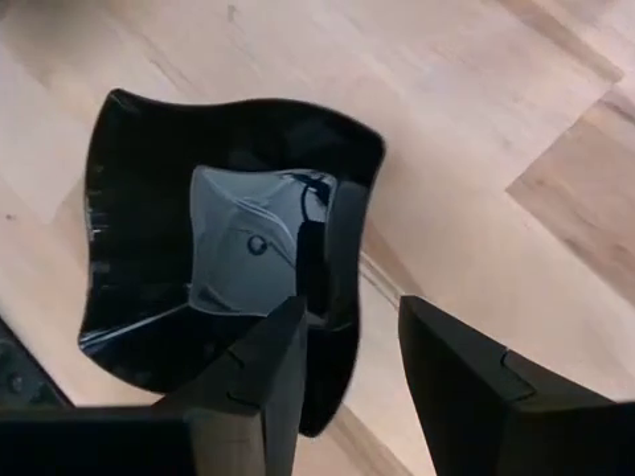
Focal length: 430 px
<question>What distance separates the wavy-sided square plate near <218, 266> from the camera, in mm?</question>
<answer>142</answer>
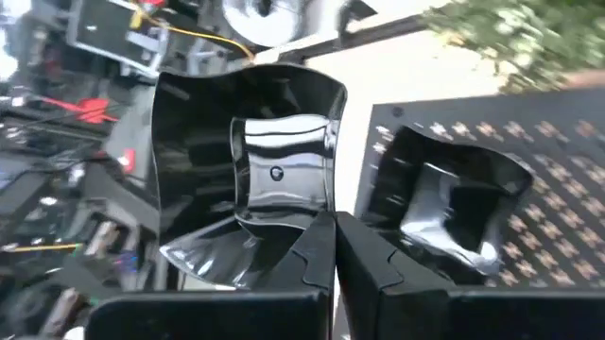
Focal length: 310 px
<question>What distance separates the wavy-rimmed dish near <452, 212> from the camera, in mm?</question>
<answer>206</answer>
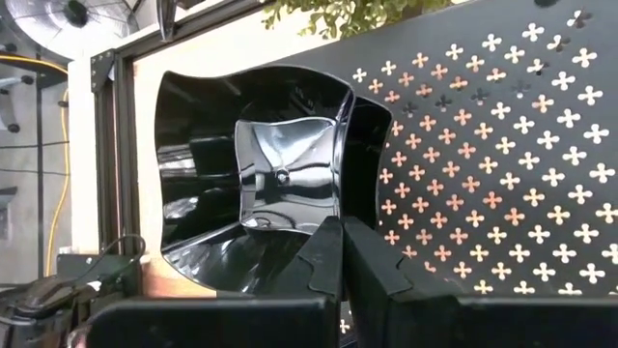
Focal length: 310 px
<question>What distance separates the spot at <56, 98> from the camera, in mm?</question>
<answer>2131</answer>
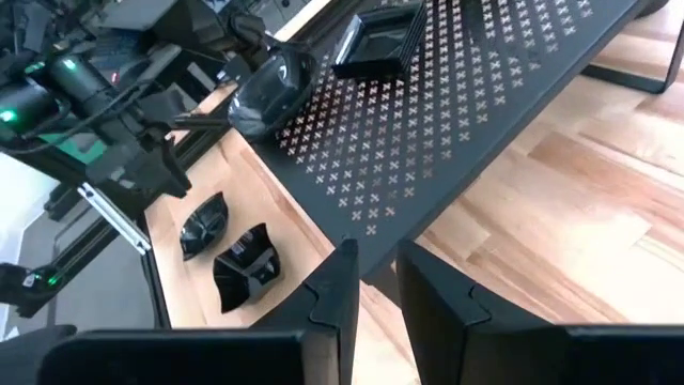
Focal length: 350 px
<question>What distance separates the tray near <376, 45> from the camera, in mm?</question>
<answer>279</answer>
